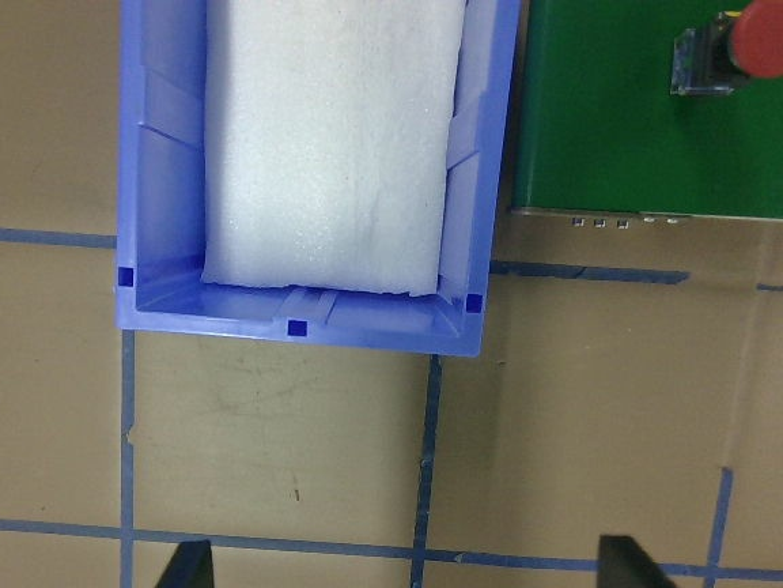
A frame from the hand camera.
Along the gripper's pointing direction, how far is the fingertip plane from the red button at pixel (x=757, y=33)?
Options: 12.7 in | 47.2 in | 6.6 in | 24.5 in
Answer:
6.6 in
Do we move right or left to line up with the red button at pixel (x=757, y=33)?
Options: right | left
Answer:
right
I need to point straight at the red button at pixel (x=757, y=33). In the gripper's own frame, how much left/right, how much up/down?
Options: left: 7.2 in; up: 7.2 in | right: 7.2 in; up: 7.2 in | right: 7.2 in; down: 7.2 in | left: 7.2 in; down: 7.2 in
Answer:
right: 7.2 in; up: 7.2 in
